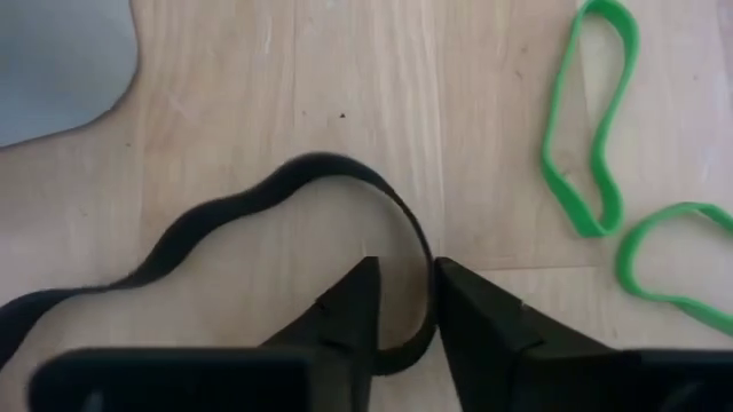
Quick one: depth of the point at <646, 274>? ~10.9 cm
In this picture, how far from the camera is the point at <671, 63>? ~11.6 cm
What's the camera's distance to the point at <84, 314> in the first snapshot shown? ~10.1 cm
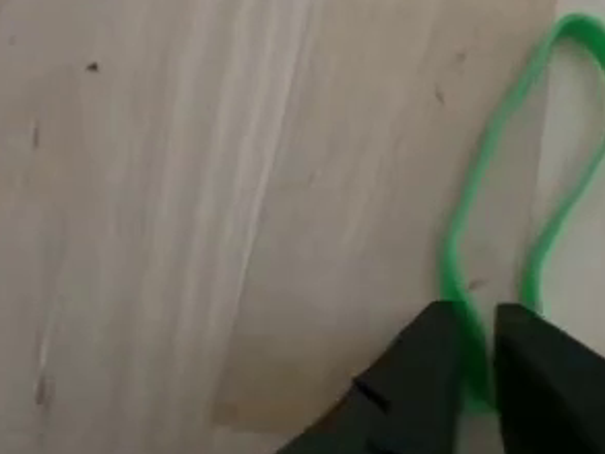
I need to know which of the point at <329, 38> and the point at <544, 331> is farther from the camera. the point at <329, 38>
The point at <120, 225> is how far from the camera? ~10.5 cm
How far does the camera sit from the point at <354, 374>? ~10.5 cm
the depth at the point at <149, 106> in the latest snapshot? ~11.0 cm
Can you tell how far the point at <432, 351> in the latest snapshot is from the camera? ~8.4 cm
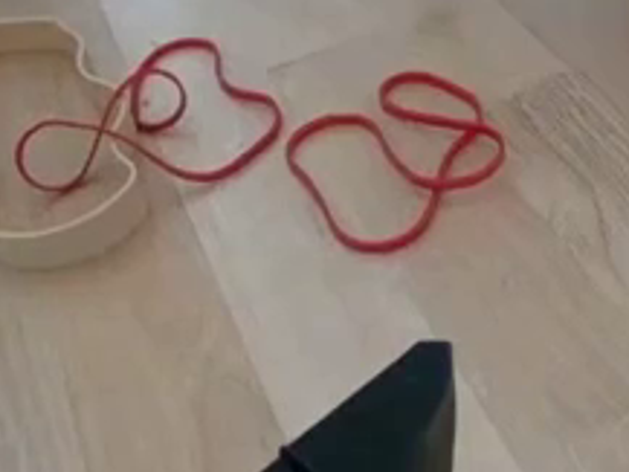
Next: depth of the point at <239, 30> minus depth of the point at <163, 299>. ~10.0 cm
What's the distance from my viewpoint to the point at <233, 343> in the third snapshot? ~26.7 cm
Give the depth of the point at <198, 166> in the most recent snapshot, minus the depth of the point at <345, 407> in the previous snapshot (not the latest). 25.6 cm
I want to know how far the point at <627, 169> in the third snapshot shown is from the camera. ~28.2 cm
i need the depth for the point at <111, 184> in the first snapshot ~10.5 cm
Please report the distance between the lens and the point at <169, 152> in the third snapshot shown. ~33.4 cm
